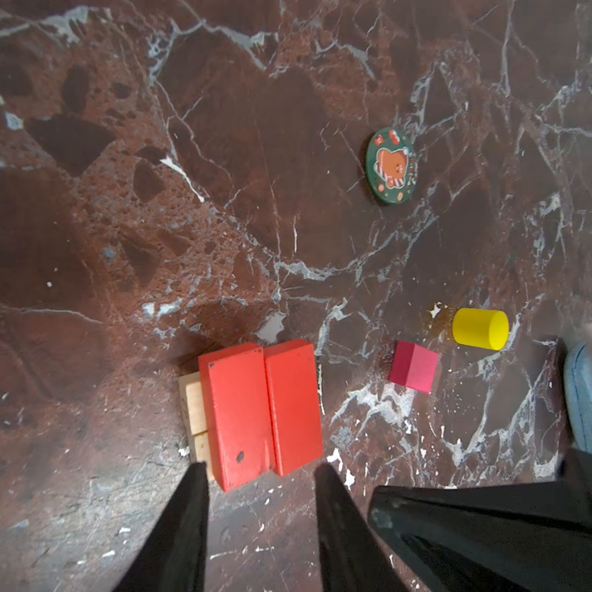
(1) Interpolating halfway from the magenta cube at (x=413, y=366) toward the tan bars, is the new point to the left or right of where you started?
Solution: left
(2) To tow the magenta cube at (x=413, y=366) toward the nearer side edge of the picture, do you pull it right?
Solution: yes
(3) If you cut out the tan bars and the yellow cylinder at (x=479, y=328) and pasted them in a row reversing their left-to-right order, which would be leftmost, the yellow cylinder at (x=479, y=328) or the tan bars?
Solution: the yellow cylinder
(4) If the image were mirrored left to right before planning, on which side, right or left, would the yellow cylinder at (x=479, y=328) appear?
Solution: left
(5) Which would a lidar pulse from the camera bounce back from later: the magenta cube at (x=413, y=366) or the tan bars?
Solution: the magenta cube
